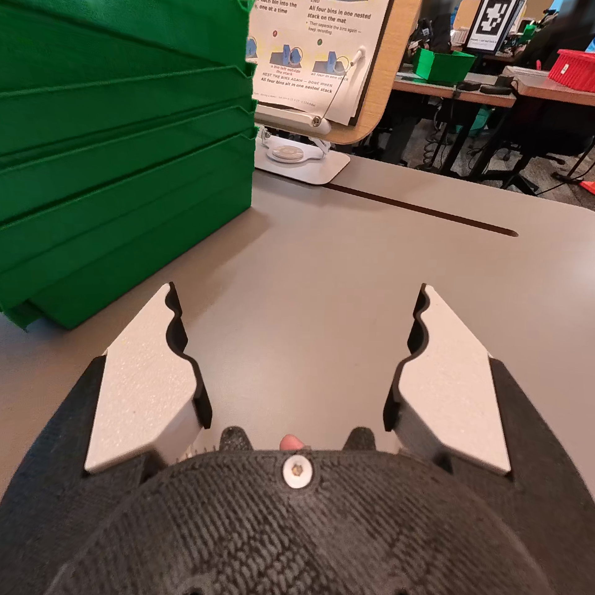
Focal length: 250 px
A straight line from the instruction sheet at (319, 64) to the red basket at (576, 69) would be 63 in long.
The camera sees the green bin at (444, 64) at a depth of 47 in.
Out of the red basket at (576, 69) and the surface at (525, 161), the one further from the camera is the surface at (525, 161).
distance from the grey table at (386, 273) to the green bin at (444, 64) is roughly 61 in
